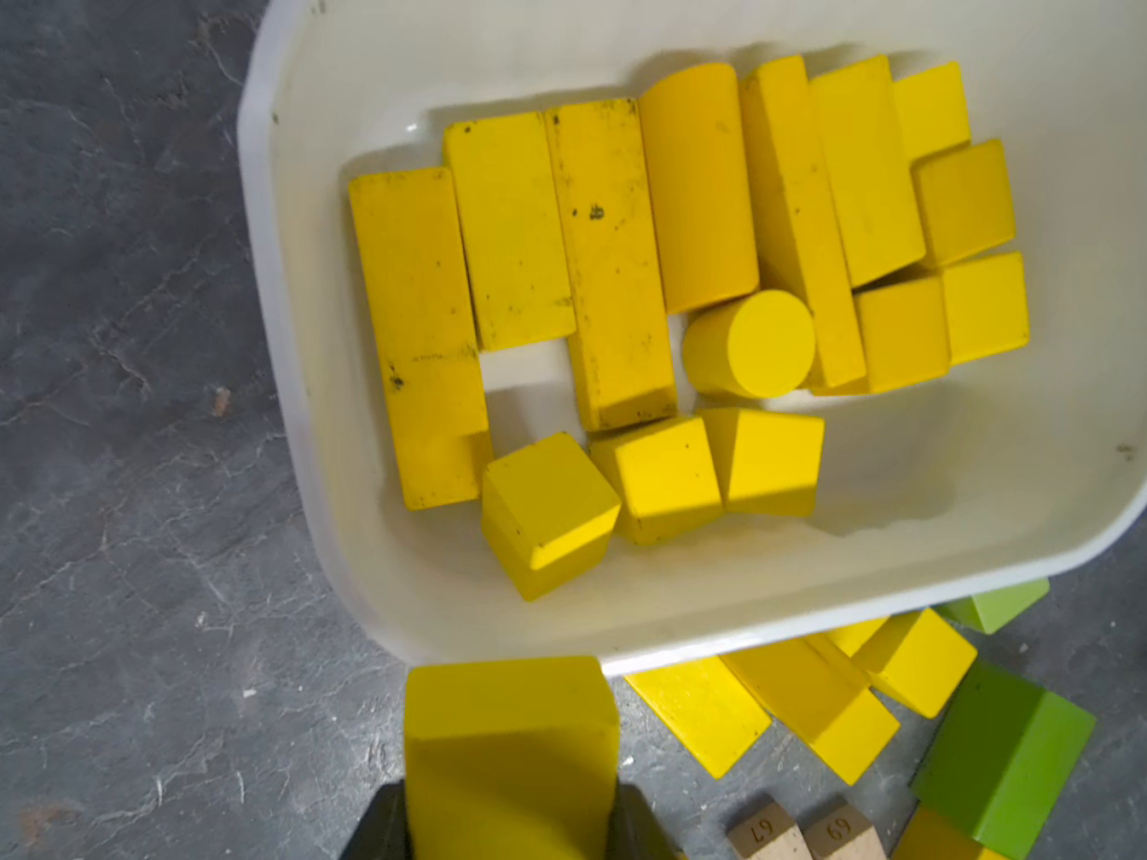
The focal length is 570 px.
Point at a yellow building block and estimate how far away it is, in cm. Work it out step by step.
Position in the image: (500, 165)
Edges: (463, 238), (559, 221)
Size in pixels = √((559 − 463)² + (238 − 221)²) = 97 px
True size ≈ 2.9 cm
Depth = focal length × true size / size in pixels = 570 × 2.9 / 97 = 17.0 cm
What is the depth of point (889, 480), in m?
0.213
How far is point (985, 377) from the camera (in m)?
0.204
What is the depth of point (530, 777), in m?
0.080
